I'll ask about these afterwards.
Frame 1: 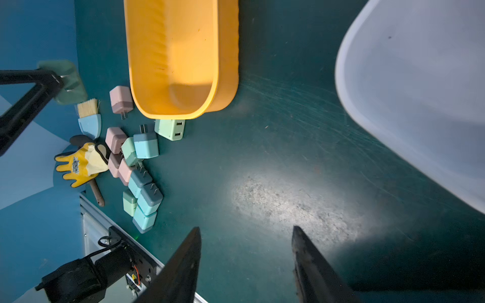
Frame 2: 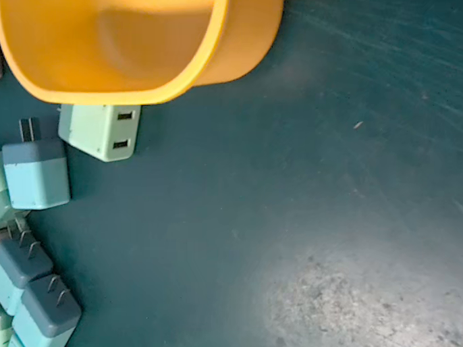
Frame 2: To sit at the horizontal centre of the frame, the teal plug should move right.
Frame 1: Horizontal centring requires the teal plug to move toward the right.
